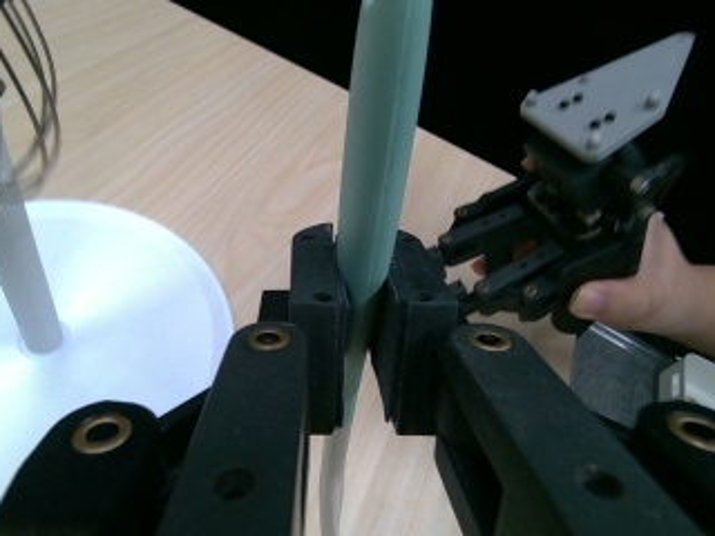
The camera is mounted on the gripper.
how far away is the surface at (x=54, y=349) from the camera in this shot
1) 18.0 inches
2) 5.5 inches
3) 9.9 inches
3) 9.9 inches

how far away is the surface at (x=416, y=441) from the camera in this shot
1) 11.8 inches
2) 7.8 inches
3) 17.8 inches
4) 26.9 inches
1) 11.8 inches

how far away is the surface at (x=72, y=378) from the camera in this shot
1) 9.7 inches
2) 4.6 inches
1) 9.7 inches

how far away is the surface at (x=128, y=293) from the camera in this shot
1) 20.3 inches
2) 11.3 inches
2) 11.3 inches

